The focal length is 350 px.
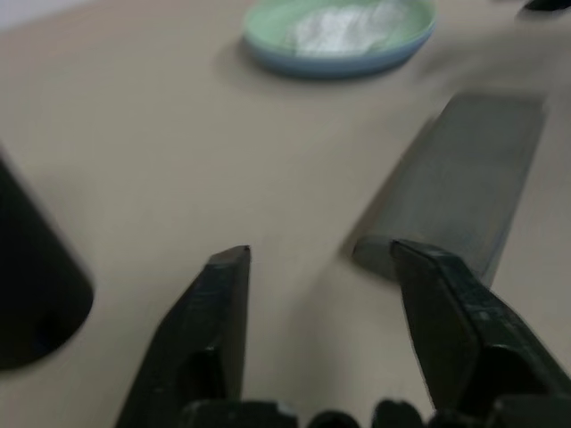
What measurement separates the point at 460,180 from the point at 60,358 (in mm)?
208

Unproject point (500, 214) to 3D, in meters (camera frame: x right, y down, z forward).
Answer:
(0.100, -0.001, 0.162)

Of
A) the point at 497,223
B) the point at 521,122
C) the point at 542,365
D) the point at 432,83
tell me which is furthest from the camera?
the point at 432,83

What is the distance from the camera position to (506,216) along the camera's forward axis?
16.2 centimetres

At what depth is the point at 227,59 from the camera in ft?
1.11

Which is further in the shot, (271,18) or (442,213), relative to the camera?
(271,18)

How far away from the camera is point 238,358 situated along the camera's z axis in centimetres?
7.4

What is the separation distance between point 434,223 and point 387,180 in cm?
5.5

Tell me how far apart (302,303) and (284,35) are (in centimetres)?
27.5

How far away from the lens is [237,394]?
2.87 inches

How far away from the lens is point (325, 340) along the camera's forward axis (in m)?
0.14

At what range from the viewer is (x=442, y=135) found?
8.11 inches

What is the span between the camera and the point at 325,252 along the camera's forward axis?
176 millimetres

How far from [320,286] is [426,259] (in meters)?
0.08

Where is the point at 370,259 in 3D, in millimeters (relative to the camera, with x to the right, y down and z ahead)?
(39, 20, 163)

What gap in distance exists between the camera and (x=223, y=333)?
0.206ft

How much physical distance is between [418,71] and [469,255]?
198 millimetres

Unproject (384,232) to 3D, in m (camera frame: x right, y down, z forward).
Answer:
(0.045, 0.007, 0.161)

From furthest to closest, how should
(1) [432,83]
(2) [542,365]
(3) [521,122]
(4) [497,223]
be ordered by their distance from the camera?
(1) [432,83]
(3) [521,122]
(4) [497,223]
(2) [542,365]

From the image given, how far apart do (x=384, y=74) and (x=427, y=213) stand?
6.75 inches

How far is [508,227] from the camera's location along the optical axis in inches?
6.32

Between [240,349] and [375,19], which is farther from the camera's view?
[375,19]

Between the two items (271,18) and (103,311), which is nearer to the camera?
(103,311)
